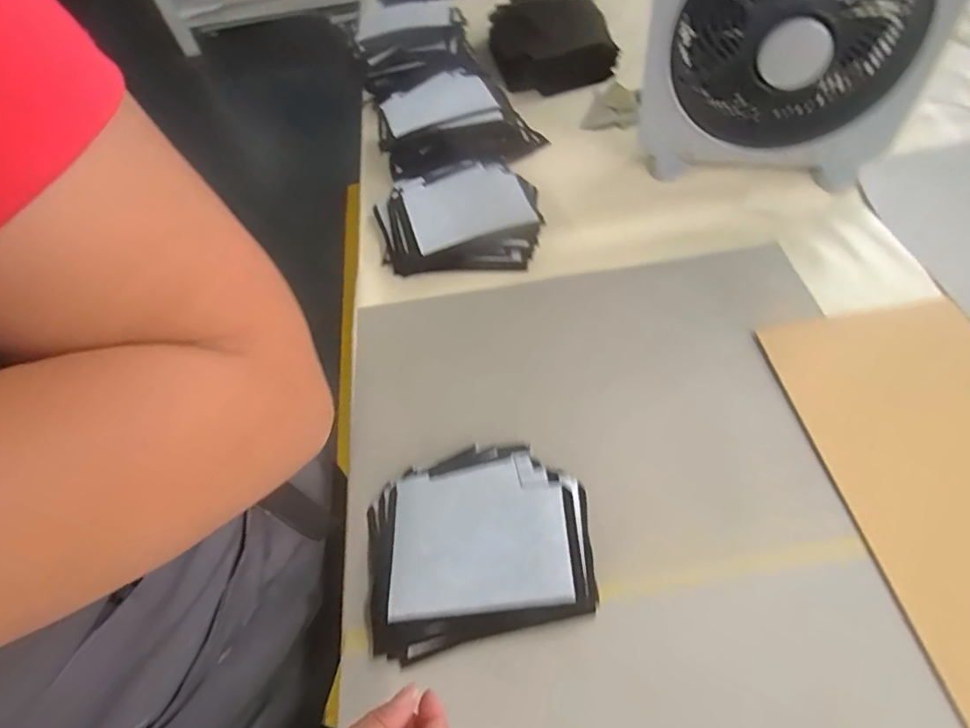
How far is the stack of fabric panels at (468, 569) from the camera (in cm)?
48.7
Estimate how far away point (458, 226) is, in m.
0.71
